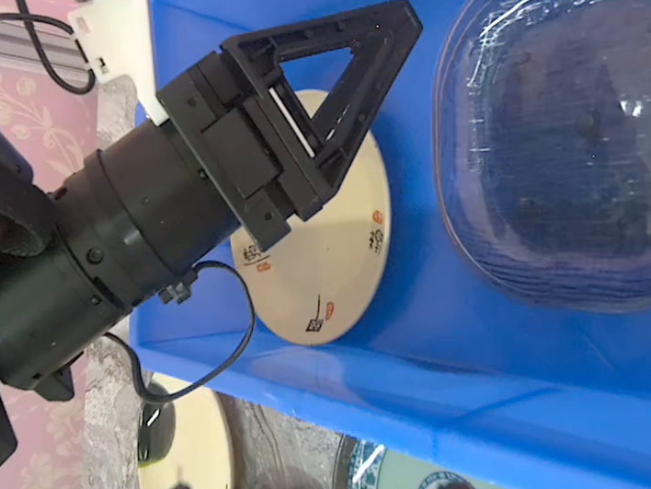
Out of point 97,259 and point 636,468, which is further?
point 97,259

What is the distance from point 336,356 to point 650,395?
0.16 meters

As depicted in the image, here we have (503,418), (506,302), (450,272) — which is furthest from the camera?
(450,272)

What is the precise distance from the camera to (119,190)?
23.0cm

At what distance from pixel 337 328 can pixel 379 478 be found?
3.22 inches

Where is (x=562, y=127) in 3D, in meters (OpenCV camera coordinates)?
(0.109, -0.051, 0.285)

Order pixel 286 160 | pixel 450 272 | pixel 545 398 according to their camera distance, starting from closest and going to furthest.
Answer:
pixel 286 160
pixel 545 398
pixel 450 272

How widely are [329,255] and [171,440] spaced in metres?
0.26

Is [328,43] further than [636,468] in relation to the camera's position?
Yes

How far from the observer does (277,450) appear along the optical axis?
1.498 ft

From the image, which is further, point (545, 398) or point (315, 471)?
point (315, 471)

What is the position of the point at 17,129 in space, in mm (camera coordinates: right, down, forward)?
(-383, -135, 747)

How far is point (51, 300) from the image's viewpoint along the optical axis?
228mm

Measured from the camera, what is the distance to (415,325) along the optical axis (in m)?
0.35

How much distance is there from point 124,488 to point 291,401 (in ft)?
1.40

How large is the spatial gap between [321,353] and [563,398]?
0.475 feet

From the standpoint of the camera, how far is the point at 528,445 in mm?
212

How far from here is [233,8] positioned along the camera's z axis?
0.42m

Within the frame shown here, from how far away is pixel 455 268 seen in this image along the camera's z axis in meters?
0.33

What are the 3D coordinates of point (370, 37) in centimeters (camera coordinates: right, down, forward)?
(1.7, -7.5, 23.3)

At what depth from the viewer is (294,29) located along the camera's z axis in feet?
0.72

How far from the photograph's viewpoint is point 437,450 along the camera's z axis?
0.751 ft

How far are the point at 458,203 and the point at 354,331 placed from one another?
0.380ft
